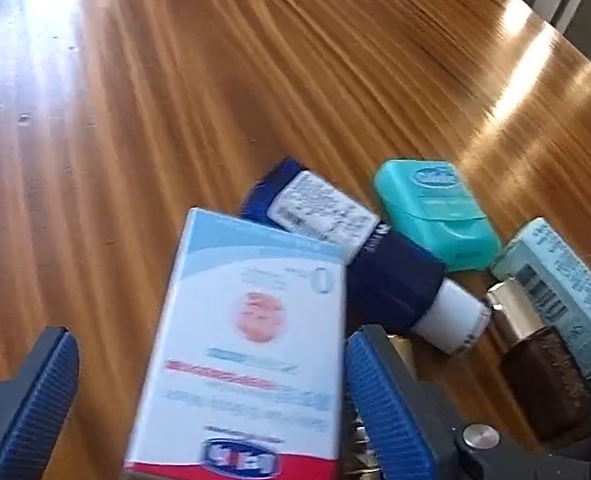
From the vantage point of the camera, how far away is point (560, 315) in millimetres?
178

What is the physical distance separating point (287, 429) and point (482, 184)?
17.6cm

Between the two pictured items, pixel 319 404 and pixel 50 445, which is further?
pixel 319 404

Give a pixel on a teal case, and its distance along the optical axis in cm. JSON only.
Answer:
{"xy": [433, 213], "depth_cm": 18.5}

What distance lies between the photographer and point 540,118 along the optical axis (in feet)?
1.044

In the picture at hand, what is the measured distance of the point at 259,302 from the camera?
0.418ft

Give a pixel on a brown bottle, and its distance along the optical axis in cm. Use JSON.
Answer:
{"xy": [541, 370], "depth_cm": 15.5}

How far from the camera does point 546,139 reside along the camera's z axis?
30.0 centimetres

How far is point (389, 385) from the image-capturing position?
3.80 inches

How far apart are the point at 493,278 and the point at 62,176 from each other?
17.1cm

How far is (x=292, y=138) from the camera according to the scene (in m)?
0.216

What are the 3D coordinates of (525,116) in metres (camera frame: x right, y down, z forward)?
(0.157, -0.078, 0.310)

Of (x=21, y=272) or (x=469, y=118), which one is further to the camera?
(x=469, y=118)

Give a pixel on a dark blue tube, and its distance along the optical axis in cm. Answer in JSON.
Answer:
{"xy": [384, 263], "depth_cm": 15.5}

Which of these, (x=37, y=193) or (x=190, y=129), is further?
(x=190, y=129)

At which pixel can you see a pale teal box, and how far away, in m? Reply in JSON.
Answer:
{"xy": [562, 292], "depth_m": 0.176}

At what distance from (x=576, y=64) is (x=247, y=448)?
0.502 m

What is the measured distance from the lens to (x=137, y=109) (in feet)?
0.646

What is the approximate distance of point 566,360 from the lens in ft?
0.517

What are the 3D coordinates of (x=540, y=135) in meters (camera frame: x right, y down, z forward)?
(0.162, -0.064, 0.300)

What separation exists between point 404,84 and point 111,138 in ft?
0.566
